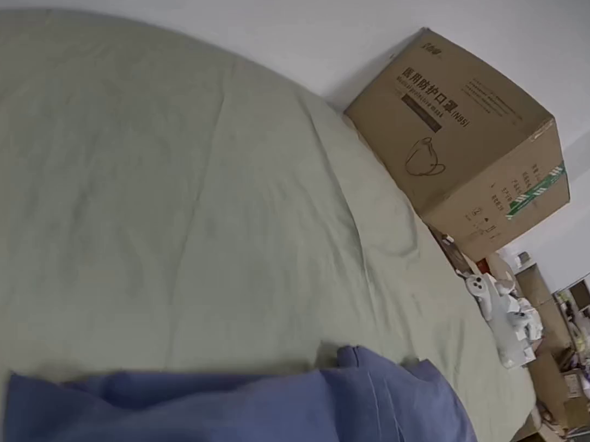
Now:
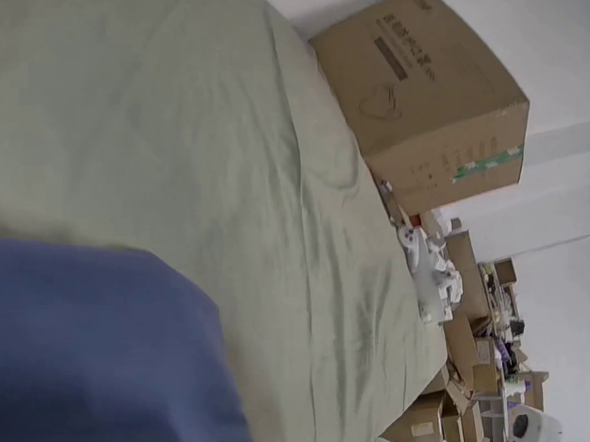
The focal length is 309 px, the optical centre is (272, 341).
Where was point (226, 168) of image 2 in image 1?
[296, 262]
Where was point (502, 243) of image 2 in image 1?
[571, 267]
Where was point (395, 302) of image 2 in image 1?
[473, 354]
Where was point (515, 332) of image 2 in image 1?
out of view
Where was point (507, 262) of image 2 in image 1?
[581, 284]
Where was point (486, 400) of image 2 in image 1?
[581, 435]
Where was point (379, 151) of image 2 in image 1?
[433, 207]
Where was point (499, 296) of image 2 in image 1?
[579, 322]
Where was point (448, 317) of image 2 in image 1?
[530, 358]
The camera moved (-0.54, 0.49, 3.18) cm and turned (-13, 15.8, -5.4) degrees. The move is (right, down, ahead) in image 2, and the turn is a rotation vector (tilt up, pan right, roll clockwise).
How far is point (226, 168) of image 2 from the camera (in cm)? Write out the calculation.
Same point in image 1: (296, 262)
Lens distortion: too large to triangulate
Depth ≈ 23.8 cm
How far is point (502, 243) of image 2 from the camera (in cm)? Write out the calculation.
Same point in image 1: (571, 267)
Lens distortion: too large to triangulate
Depth ≈ 229.4 cm
